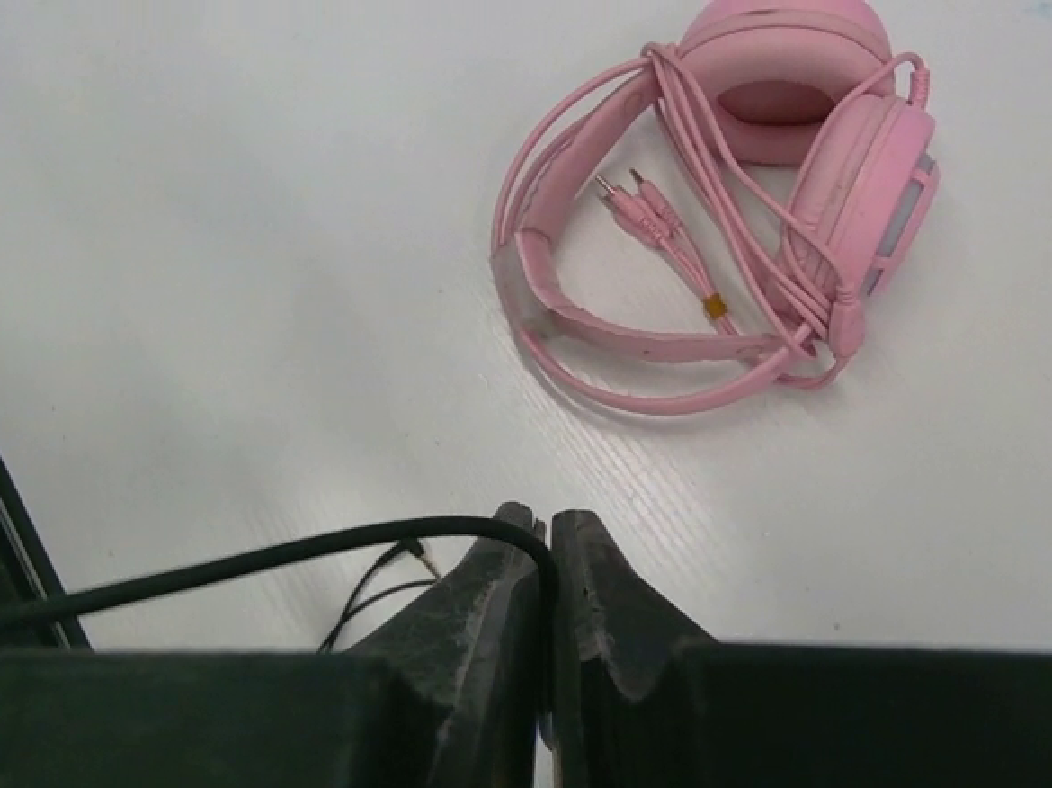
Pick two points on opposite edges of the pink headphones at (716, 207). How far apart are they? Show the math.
True span ~ 21.6 cm
Edges: (497, 207), (927, 207)
Span in pixels = 927 - 497 = 430 px
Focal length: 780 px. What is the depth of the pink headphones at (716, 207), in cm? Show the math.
Depth = focal length * true span / span in pixels = 780 * 21.6 / 430 = 39.2 cm
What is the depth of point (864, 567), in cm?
37.8
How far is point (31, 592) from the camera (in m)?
0.400
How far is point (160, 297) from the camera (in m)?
0.431
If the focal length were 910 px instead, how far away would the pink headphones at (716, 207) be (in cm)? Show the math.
Depth = focal length * true span / span in pixels = 910 * 21.6 / 430 = 45.7 cm
